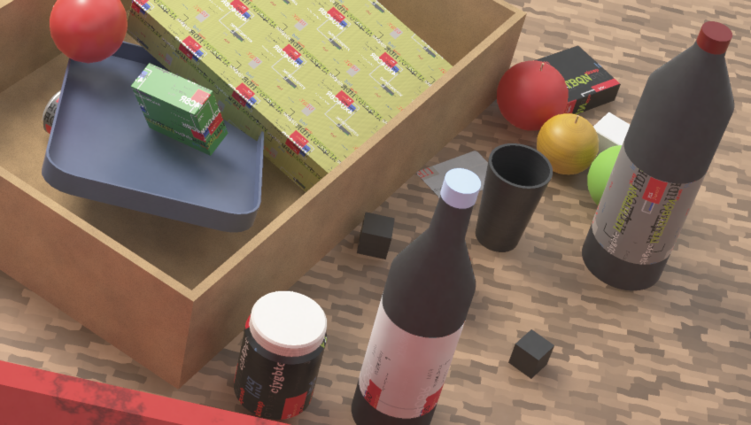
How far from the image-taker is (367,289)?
5.567 feet

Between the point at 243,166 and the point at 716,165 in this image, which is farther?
the point at 716,165

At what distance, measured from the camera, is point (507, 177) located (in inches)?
69.52

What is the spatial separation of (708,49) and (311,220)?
16.12 inches

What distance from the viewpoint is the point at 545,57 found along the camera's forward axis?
1.985 meters

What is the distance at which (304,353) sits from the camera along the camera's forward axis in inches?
58.84

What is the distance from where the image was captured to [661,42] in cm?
210.0

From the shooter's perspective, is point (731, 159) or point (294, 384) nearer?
point (294, 384)

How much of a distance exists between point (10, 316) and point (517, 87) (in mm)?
626

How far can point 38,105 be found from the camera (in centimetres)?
179.4

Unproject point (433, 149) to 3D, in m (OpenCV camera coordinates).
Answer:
(0.063, -0.069, 1.847)

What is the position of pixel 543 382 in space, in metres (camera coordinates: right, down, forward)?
(0.164, 0.165, 1.652)

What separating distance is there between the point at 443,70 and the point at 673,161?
0.982 ft

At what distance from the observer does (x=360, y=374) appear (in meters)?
1.557

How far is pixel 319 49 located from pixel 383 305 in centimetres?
41.0

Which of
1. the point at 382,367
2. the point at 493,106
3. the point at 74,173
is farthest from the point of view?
the point at 493,106

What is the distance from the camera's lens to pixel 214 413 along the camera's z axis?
3.741 feet
